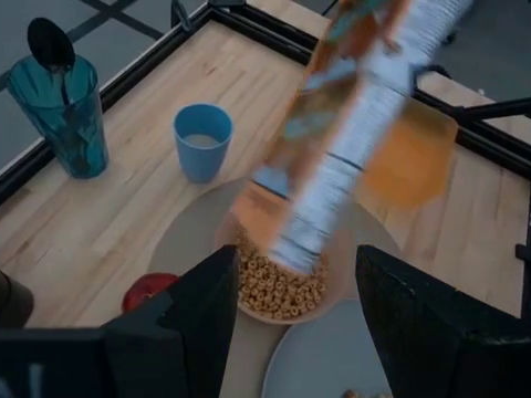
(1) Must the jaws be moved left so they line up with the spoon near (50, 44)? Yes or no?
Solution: Yes
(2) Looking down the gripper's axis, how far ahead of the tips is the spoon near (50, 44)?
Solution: 319 mm
